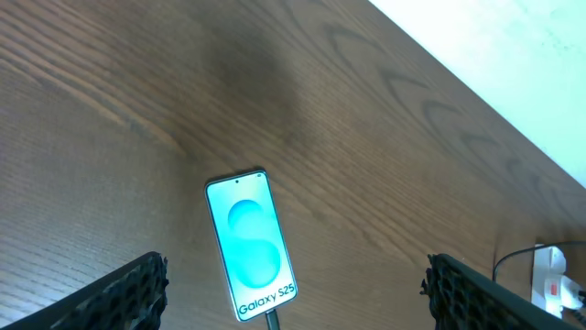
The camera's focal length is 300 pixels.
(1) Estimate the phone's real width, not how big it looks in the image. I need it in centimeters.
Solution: 6.7
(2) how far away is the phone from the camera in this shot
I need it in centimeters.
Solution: 31.5
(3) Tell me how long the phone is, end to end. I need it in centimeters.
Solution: 14.7
